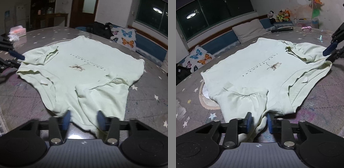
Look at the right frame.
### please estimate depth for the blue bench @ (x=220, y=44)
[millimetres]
1727 mm.

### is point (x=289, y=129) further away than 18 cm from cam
No.

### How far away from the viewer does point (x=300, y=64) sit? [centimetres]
26 cm.

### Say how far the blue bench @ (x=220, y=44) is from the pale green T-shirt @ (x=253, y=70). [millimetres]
1736 mm.

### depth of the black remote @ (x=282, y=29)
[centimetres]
64 cm.

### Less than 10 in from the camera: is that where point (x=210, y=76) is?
No.

